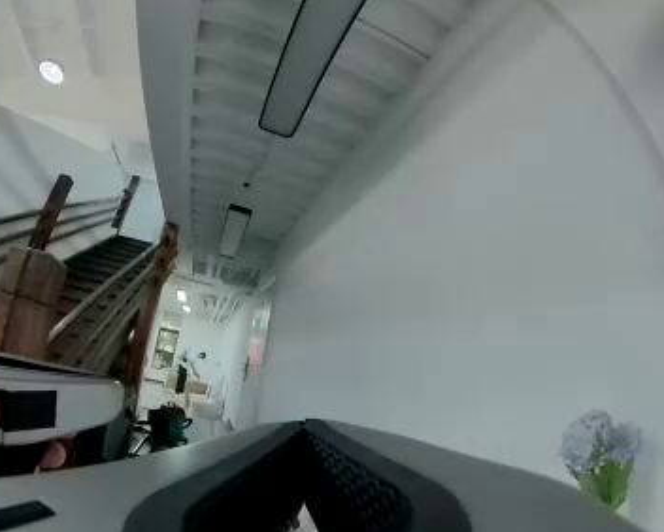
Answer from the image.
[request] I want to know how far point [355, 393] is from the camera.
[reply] 1.16 meters or so.
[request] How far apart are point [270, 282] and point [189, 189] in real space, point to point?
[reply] Close to 1.46 meters.
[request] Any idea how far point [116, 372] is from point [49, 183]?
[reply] The distance is about 2.13 meters.
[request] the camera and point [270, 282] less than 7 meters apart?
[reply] Yes
